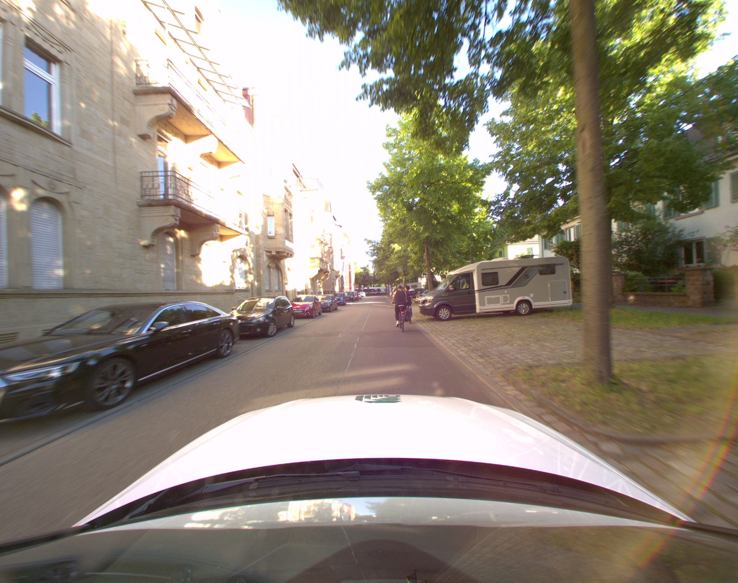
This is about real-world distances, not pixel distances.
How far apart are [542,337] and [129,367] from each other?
9025 mm

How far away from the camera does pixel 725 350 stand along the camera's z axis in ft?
16.6

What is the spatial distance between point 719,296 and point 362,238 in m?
23.7

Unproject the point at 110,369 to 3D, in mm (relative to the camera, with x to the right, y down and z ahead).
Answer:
(-3803, 1130, 3977)

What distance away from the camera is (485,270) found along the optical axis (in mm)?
12708

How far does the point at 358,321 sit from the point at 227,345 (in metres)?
7.72

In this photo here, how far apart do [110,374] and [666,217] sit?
72.8 ft

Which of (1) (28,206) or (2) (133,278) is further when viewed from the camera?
(2) (133,278)

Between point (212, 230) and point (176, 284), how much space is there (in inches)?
96.2

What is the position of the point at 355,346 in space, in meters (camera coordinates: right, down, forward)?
(-0.52, 1.57, 7.80)

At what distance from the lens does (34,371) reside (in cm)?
339

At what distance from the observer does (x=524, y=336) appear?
7.97 meters

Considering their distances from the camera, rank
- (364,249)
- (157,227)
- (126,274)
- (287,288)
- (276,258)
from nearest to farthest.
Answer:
1. (126,274)
2. (157,227)
3. (276,258)
4. (287,288)
5. (364,249)

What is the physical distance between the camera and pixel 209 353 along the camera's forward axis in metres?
6.72

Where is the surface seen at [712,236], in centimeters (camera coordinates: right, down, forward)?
(1562, -245, 1275)

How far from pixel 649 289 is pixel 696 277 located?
9.45 feet

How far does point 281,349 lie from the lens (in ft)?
26.1

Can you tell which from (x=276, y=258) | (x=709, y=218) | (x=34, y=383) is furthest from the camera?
(x=276, y=258)

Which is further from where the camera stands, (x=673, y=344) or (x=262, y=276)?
(x=262, y=276)

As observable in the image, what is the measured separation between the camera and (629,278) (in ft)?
45.1

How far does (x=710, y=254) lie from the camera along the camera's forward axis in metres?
13.4

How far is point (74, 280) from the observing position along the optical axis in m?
6.84

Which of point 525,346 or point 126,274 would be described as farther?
point 126,274
